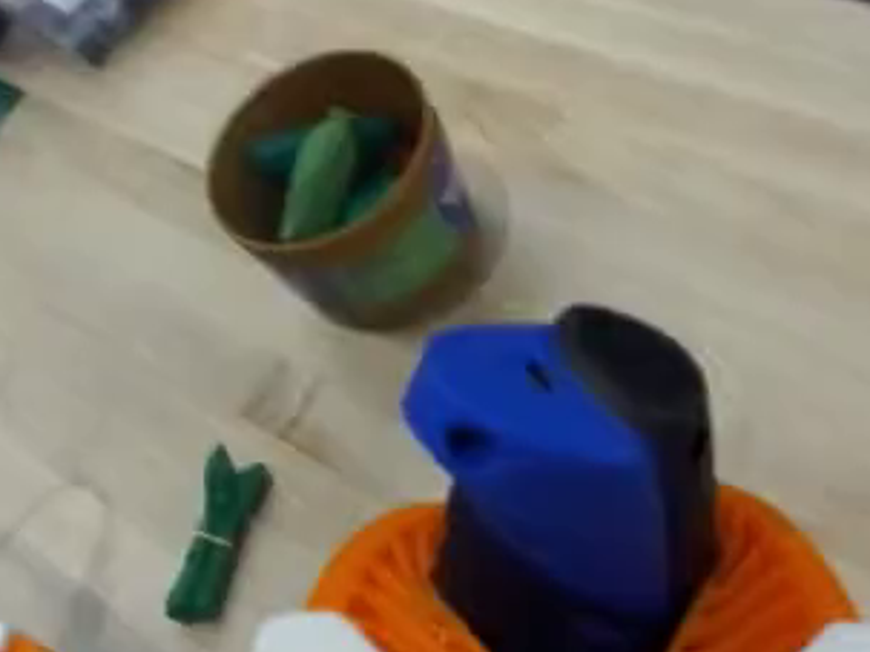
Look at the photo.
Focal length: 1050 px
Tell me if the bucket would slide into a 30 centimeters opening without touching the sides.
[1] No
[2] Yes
[2]
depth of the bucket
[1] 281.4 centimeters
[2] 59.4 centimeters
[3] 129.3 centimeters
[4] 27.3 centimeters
[2]
